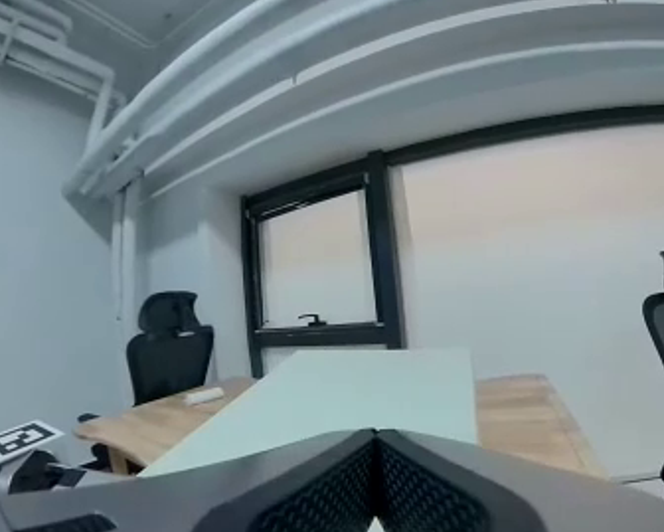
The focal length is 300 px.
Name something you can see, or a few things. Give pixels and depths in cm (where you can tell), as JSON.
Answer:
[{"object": "table", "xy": [536, 420], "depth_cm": 47.6}, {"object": "board", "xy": [346, 404]}]

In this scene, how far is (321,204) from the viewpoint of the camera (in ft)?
5.106

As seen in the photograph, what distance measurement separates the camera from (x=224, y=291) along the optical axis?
160.9 centimetres

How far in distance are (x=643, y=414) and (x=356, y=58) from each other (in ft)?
6.070

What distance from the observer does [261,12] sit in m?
0.799

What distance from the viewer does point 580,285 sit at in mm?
932

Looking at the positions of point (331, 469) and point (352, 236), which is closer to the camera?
point (331, 469)

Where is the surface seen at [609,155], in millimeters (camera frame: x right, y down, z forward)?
(1129, -486, 887)

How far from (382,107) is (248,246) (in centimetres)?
105.6

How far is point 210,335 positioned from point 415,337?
3.158ft

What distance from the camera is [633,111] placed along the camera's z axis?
797mm

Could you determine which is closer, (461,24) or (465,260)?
(461,24)

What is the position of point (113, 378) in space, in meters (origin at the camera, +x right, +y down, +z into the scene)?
(-1.453, 0.708, 1.725)

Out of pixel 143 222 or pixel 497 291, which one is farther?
pixel 143 222

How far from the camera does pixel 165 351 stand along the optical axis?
1147 mm

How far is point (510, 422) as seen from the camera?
0.501 meters

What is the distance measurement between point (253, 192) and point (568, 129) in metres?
1.661

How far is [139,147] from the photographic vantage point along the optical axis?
1.476m
